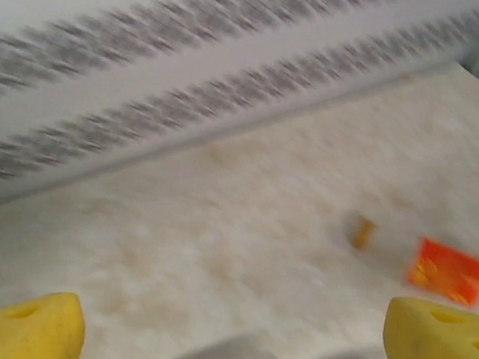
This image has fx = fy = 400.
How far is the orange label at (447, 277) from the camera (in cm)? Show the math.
True size ≈ 5.4 cm
Endpoints: (441, 294), (459, 251)
Size in pixels = √((459 − 441)² + (294 − 251)²) = 47 px
Distance from the camera = focal length × true size / size in pixels = 400 × 5.4 / 47 = 46.0 cm
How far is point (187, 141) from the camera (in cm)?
64.1
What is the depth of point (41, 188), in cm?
57.5
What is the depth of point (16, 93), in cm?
46.0
